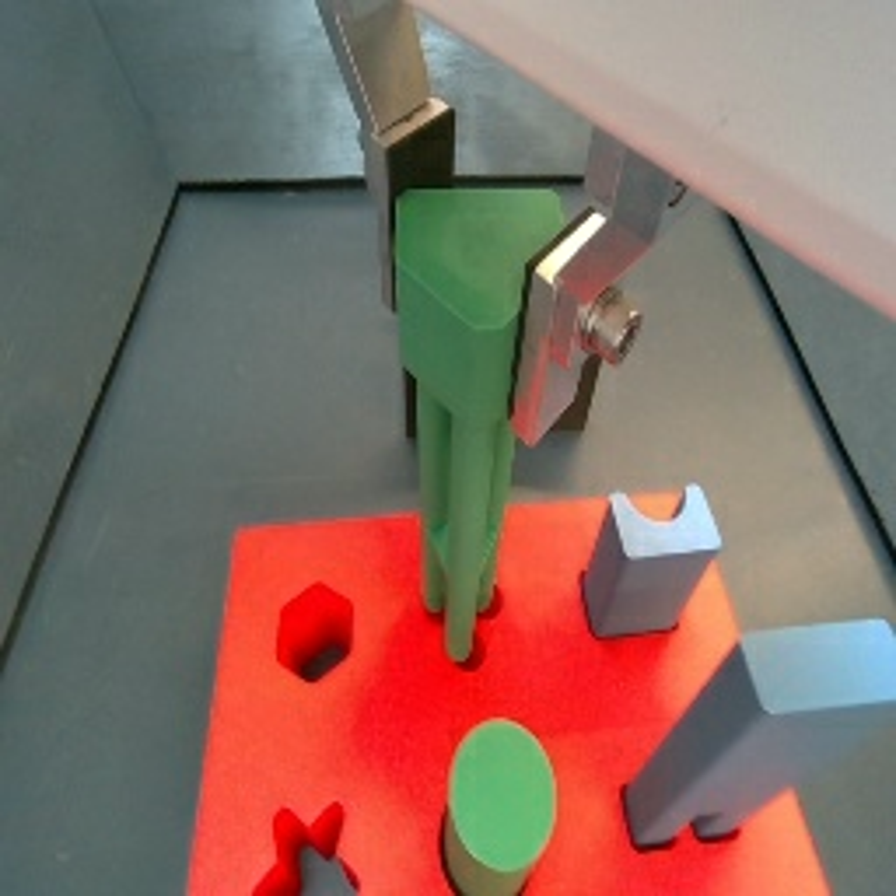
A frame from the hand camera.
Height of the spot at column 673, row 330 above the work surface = 0.0 centimetres.
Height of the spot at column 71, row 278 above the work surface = 3.8 centimetres.
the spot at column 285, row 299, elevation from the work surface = 0.0 centimetres.
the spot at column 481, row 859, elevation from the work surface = 9.7 centimetres.
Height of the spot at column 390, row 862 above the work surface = 4.9 centimetres.
